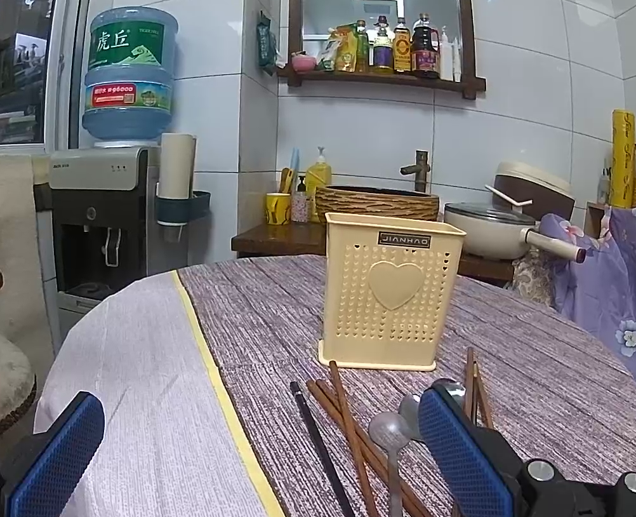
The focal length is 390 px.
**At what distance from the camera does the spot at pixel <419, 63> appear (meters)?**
That's 1.195 meters.

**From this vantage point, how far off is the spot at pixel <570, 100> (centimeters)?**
The spot at pixel <570, 100> sits about 122.0 centimeters away.

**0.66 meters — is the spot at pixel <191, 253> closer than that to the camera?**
no

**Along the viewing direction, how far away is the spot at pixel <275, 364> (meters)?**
Close to 0.395 meters.

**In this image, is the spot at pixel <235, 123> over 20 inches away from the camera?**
yes

